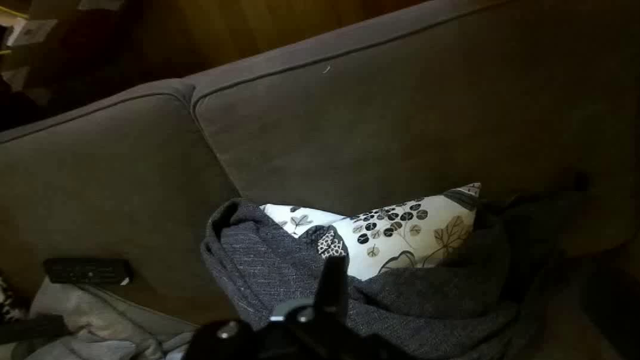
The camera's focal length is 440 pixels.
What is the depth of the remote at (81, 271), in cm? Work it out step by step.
True size ≈ 17.1 cm
Opposite edges: (45, 271), (130, 272)
Size in pixels = √((130 − 45)² + (272 − 271)²) = 85 px
Depth = focal length × true size / size in pixels = 440 × 17.1 / 85 = 88.5 cm
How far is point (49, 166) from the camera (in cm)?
83.2
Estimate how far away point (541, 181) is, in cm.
83.2
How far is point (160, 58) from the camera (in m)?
1.163
